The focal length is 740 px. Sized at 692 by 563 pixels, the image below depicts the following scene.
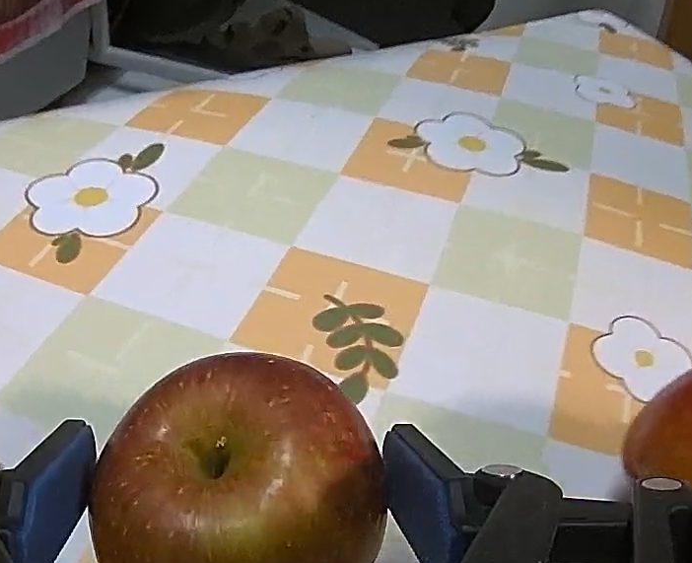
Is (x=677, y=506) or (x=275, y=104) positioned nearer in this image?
(x=677, y=506)

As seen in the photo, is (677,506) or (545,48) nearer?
(677,506)

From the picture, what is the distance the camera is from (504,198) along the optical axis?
1.038 feet

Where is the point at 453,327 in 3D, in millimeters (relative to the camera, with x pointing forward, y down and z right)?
(257, 16, 38)

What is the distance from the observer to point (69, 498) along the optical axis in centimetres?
12.0

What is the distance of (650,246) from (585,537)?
23.7cm

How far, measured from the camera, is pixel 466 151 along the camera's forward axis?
343 millimetres

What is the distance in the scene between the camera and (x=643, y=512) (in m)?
0.09

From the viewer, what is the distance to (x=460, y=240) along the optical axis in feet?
0.96

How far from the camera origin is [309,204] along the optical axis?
0.30 meters

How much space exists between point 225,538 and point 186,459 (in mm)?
18

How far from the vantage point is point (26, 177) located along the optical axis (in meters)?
0.30

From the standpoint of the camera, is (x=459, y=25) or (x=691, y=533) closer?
(x=691, y=533)

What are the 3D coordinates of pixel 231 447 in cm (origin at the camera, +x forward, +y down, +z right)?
(13.5, 3.1, -2.1)

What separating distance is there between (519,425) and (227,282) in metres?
0.11

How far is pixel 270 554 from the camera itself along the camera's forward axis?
12.3cm

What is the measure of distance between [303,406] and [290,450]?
0.01 m

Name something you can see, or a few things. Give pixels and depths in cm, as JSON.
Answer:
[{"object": "greenish-red apple", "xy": [241, 499], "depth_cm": 12.6}]
